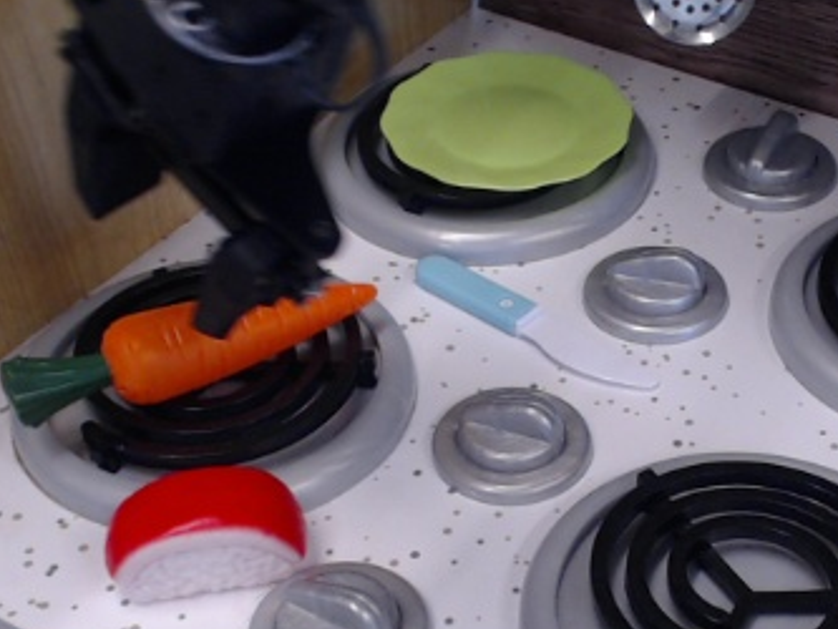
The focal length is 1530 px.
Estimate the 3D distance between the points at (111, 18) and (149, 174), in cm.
6.2
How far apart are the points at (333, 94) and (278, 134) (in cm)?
2.0
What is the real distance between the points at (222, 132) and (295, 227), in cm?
3.0
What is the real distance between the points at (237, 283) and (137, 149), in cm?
6.3
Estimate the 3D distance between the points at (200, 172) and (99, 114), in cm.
3.1
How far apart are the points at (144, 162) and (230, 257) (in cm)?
6.5
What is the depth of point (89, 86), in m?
0.414
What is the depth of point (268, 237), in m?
0.411
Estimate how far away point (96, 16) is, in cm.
40.7
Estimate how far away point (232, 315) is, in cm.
43.1
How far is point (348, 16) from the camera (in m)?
0.389
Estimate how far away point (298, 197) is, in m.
0.405
